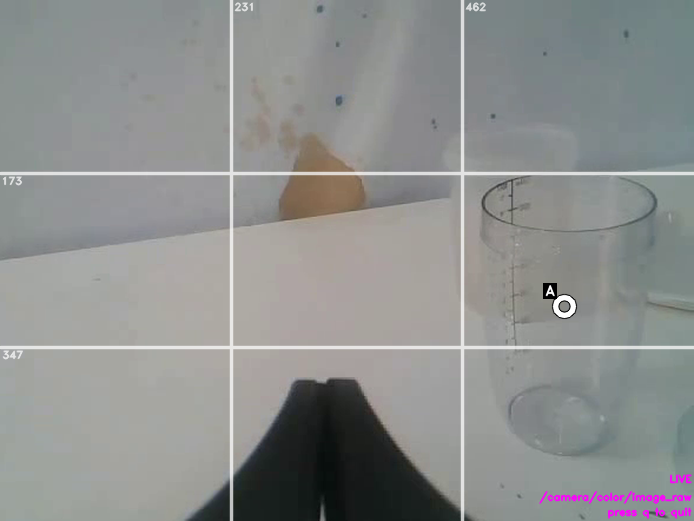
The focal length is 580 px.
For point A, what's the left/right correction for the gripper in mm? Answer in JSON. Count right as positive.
{"right_mm": 122}
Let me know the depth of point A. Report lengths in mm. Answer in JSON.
{"value_mm": 288}
